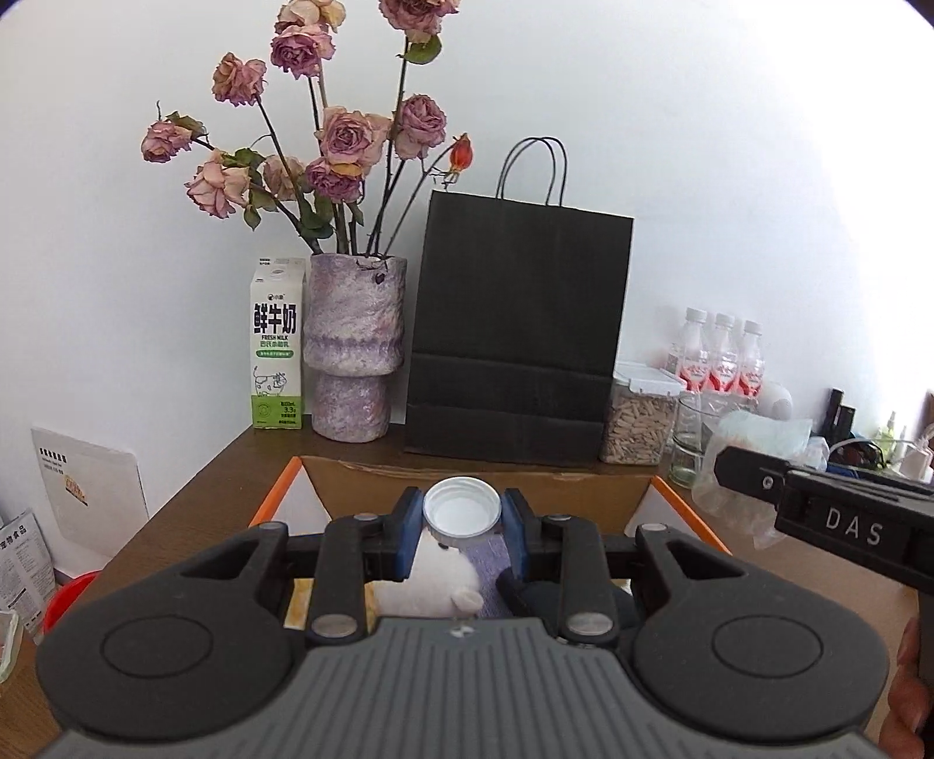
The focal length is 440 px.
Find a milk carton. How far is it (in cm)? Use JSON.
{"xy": [278, 345], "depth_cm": 54.0}
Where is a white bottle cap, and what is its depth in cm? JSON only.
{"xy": [463, 512], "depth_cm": 14.9}
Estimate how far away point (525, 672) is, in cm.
4.9
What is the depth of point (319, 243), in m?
0.520
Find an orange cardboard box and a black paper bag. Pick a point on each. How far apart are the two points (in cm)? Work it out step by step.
Orange cardboard box: pixel (574, 491), depth: about 37.8 cm
Black paper bag: pixel (517, 339), depth: about 52.5 cm
Gap across the image: about 15.7 cm
Depth gap = 52.5 - 37.8 = 14.7 cm
Distance = sqrt(gap across the image^2 + depth gap^2) = sqrt(15.7^2 + 14.7^2) = 21.5 cm
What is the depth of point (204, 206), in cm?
36.4
